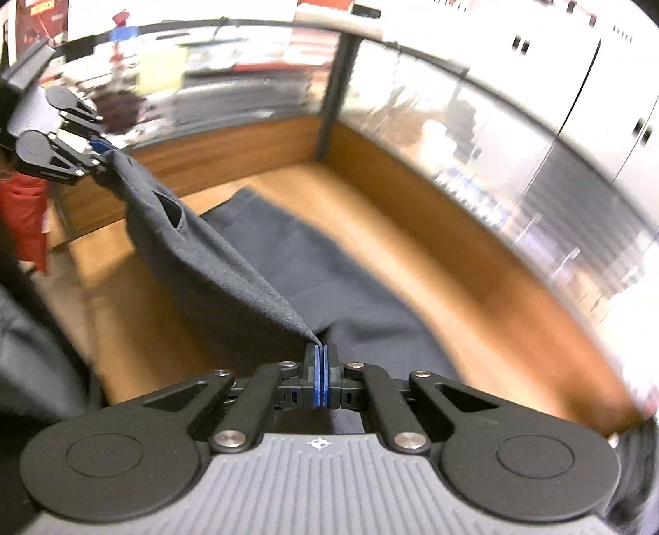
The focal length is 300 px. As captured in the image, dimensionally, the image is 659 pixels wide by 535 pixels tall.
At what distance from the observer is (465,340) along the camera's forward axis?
0.52 metres

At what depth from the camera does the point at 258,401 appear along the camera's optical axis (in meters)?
0.07

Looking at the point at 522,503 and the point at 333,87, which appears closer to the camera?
the point at 522,503

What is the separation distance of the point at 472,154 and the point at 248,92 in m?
0.42

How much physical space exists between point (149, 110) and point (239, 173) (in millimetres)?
249

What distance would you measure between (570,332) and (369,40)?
2.243 feet

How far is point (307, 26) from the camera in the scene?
0.45 metres

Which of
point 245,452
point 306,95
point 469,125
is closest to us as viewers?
point 245,452

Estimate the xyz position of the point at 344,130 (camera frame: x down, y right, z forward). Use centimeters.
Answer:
(-34.4, 5.7, 64.2)

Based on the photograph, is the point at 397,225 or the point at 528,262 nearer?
the point at 528,262

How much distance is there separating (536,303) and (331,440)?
1.790 ft

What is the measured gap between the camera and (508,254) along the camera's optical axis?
1.521ft

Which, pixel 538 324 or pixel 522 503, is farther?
pixel 538 324

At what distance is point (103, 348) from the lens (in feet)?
1.15

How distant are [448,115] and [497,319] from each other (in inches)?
15.24

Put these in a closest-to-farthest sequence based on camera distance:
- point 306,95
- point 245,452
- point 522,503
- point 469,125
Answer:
1. point 522,503
2. point 245,452
3. point 469,125
4. point 306,95

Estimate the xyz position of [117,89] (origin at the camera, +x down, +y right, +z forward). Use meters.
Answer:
(-0.297, -0.315, 0.331)

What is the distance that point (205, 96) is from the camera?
0.45 metres

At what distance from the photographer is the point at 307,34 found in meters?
0.47

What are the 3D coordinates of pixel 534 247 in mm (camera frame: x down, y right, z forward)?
(-56, 360, 424)

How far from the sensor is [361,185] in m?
0.67

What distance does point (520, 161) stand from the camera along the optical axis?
386mm

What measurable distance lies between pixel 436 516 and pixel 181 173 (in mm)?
607
